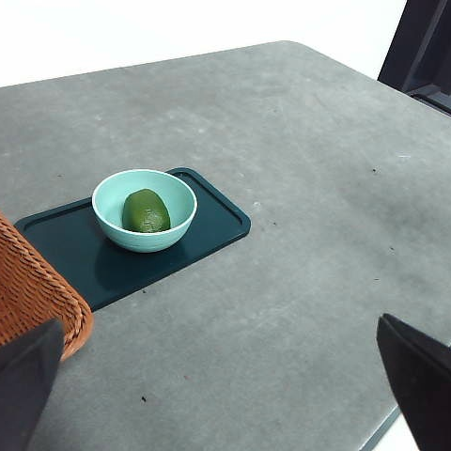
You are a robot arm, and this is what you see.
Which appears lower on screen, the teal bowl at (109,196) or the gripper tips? the gripper tips
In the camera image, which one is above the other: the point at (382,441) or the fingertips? the fingertips
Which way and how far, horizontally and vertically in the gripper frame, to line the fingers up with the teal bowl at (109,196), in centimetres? 14.0 cm to the left, 7.9 cm down
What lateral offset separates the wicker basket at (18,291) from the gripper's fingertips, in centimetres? 20.0 cm to the left
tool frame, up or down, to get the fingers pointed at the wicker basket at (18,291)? down
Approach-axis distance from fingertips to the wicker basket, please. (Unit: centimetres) roughly 26.4 cm
